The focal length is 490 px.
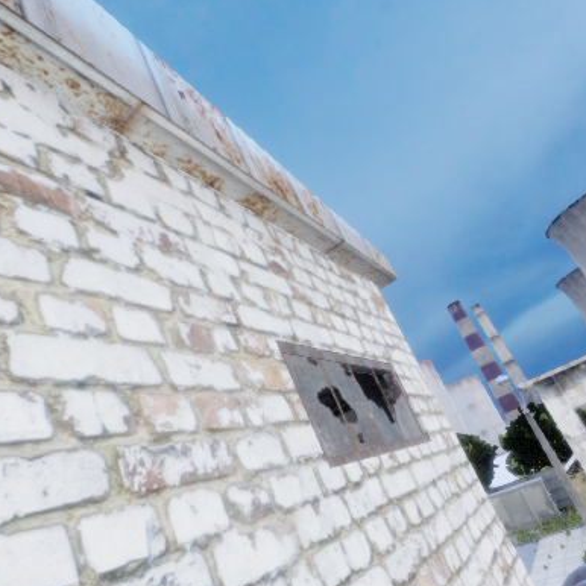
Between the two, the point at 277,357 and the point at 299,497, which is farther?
the point at 277,357

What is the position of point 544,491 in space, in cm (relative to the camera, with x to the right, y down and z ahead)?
(2128, 1707, 4159)

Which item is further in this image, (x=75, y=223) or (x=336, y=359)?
(x=336, y=359)

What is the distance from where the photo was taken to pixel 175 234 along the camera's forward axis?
11.1ft

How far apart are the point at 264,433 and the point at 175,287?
106cm

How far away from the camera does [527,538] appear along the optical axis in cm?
3671

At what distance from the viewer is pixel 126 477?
186 cm

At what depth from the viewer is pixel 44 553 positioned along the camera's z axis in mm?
1413

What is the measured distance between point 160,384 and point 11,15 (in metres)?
2.07

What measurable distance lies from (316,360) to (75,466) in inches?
114

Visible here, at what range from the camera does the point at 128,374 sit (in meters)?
2.21

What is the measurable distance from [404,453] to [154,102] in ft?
12.5

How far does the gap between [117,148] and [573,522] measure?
43761 millimetres

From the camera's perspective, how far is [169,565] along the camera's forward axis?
1.78m

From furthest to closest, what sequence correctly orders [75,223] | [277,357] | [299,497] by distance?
[277,357]
[299,497]
[75,223]

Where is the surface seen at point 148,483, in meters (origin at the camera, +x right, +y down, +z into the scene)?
(-0.62, 0.81, 1.93)

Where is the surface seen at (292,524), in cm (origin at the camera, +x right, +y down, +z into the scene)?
(-1, 131, 260)

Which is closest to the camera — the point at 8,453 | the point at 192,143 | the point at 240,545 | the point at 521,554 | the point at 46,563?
the point at 46,563

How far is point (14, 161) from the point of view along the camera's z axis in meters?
2.41

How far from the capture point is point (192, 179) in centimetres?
414

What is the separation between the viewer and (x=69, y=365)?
195 centimetres

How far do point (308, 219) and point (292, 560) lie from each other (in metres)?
3.81

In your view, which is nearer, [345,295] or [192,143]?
[192,143]
